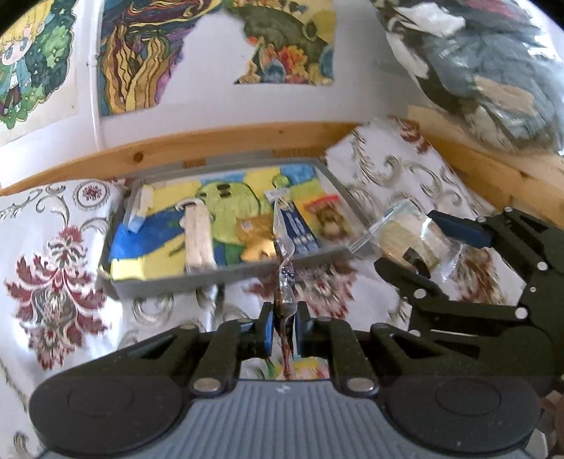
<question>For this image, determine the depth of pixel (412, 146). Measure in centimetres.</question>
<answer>38.9 cm.</answer>
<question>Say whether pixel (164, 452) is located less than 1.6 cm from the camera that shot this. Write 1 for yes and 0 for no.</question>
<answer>0</answer>
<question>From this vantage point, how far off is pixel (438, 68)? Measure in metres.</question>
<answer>0.339 m.</answer>
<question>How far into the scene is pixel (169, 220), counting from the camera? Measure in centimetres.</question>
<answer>38.7 cm.</answer>
